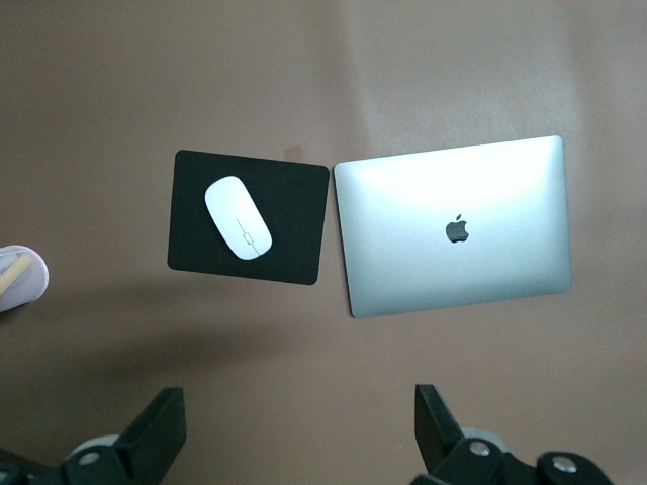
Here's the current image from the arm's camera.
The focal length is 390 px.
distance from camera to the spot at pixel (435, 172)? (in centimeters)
Approximately 51.5 centimeters.
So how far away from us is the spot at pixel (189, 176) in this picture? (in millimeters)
Approximately 519 millimeters.
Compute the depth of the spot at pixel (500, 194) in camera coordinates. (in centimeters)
Approximately 51.6 centimeters.
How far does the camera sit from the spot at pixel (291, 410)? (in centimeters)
Approximately 55.5 centimeters.
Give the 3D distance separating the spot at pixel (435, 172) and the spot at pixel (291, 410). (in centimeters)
Approximately 38.5 centimeters.
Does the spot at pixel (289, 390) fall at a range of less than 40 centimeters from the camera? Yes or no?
No.
